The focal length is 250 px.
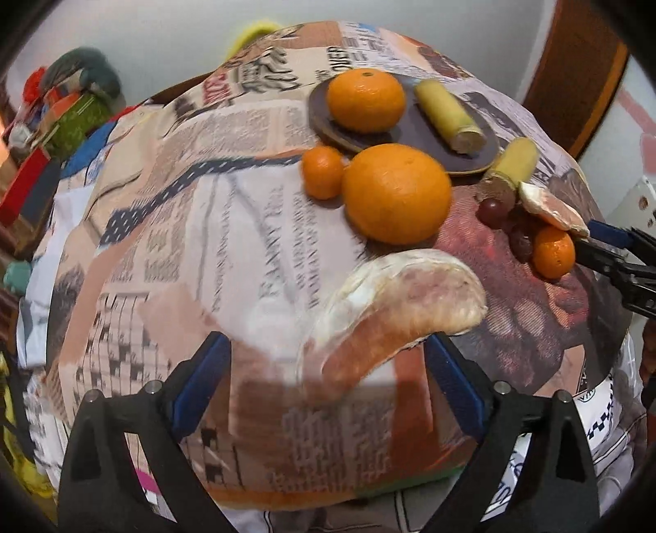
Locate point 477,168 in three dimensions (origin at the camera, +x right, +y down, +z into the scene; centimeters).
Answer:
(11.7, -7.6, 16.5)

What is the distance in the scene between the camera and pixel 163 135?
22.5 cm

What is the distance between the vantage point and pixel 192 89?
25.2 cm

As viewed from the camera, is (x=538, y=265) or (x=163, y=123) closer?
(x=538, y=265)

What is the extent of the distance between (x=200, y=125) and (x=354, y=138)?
153 mm

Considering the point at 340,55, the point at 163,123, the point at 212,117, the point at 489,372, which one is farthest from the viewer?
the point at 340,55

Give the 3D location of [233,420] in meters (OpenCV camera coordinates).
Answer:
(-0.045, 0.072, 0.095)

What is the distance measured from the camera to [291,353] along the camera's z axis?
10.9 cm

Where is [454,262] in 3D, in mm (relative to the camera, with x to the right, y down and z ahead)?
(60, -1, 111)

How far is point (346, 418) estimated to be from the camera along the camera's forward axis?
0.310 feet

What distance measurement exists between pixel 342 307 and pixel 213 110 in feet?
0.815

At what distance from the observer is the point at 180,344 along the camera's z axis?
112 millimetres

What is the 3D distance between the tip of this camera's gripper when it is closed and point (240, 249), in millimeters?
65

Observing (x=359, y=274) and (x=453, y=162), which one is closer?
(x=359, y=274)

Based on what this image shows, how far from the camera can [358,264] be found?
0.133m

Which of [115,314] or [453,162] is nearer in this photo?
[115,314]

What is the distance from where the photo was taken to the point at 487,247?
0.459ft

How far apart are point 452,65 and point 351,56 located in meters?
0.243

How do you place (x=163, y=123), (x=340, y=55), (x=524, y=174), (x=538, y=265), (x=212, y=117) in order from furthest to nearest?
(x=340, y=55), (x=163, y=123), (x=212, y=117), (x=524, y=174), (x=538, y=265)

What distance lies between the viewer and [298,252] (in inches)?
5.29

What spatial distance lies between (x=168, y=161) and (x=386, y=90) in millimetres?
208

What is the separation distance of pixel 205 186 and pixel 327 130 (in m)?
0.103

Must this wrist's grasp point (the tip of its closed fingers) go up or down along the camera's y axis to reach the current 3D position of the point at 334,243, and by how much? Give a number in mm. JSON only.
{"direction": "up", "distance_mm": 46}

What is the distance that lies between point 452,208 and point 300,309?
0.121m

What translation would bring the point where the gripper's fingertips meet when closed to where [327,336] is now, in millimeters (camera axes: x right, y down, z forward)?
(0, -6, -30)

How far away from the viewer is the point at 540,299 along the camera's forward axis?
0.118 meters

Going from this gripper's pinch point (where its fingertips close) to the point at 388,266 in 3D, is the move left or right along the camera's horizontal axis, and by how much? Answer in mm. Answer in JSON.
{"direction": "right", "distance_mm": 26}
